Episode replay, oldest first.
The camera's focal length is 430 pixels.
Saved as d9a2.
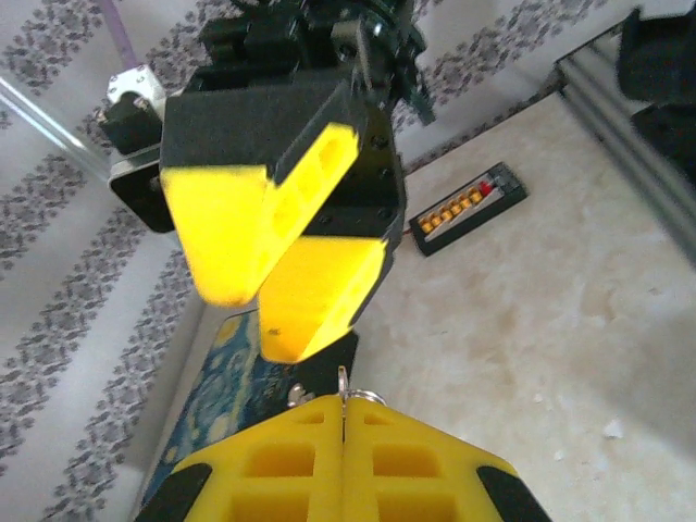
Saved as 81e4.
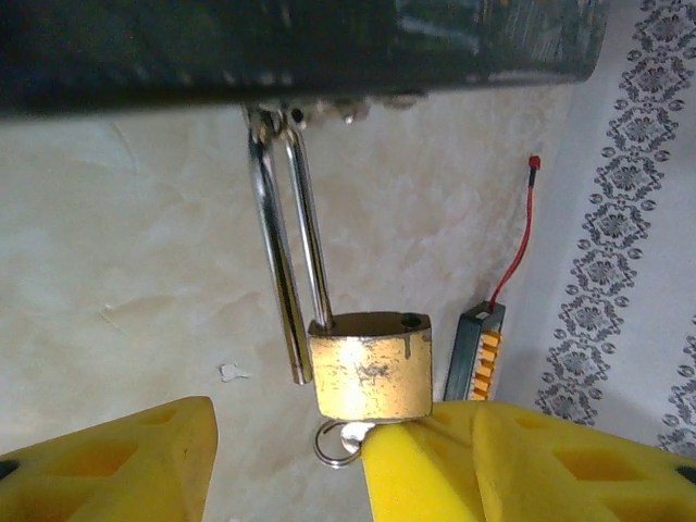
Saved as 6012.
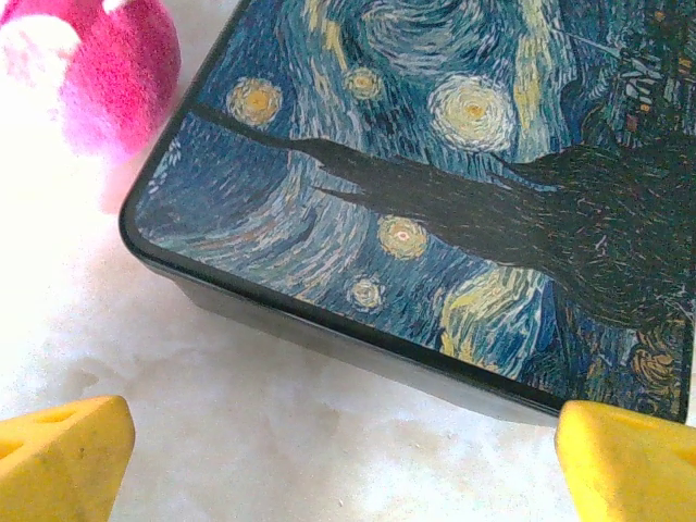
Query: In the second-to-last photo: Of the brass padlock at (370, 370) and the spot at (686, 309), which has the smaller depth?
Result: The brass padlock at (370, 370) sits closer.
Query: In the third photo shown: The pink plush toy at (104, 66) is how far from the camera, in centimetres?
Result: About 15.6 centimeters.
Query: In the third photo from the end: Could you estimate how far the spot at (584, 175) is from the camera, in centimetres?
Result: Approximately 46.6 centimeters.
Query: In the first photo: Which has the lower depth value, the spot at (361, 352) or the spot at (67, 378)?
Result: The spot at (361, 352) is closest.
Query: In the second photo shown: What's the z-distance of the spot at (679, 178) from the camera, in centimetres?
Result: Around 49.2 centimeters.
